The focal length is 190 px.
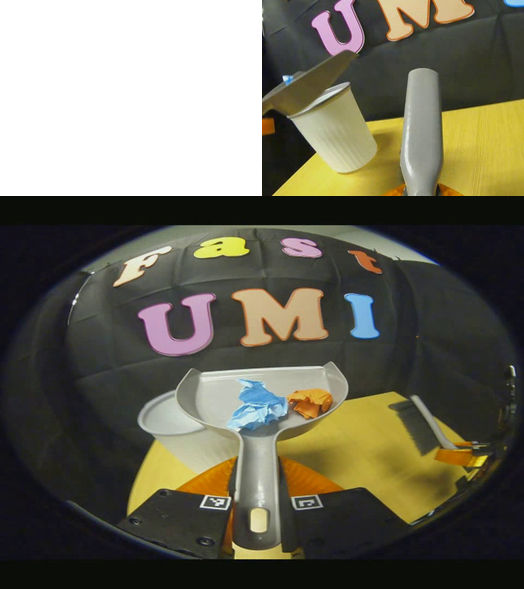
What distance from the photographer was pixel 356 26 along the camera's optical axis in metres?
0.653

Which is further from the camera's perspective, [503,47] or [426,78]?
[503,47]

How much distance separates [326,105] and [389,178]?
0.244m

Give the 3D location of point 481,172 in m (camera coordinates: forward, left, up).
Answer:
(0.307, -0.167, -0.164)

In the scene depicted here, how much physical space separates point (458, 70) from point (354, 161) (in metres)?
0.446

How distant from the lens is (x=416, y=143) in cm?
12.5

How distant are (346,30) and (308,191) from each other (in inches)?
25.45

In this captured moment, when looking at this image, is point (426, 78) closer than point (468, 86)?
Yes

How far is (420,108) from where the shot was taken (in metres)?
0.144

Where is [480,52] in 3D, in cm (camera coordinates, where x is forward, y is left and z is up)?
(52.0, -26.5, 16.3)

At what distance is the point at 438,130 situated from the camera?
13.3 centimetres

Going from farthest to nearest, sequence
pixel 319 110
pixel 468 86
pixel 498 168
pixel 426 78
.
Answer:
pixel 468 86, pixel 319 110, pixel 498 168, pixel 426 78

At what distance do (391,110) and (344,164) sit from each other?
0.342 metres

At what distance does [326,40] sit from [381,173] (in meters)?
0.630

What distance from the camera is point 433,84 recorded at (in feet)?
0.528

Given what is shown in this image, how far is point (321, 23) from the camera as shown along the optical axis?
27.79 inches

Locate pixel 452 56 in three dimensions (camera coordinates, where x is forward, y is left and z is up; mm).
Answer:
(563, -185, 153)

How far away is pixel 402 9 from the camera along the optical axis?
559 millimetres

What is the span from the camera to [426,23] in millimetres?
551

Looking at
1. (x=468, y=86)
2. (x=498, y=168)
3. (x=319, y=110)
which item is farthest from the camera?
(x=468, y=86)

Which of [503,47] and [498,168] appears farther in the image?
[503,47]

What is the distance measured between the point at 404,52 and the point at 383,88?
18.1 centimetres

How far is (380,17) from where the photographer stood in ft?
1.978
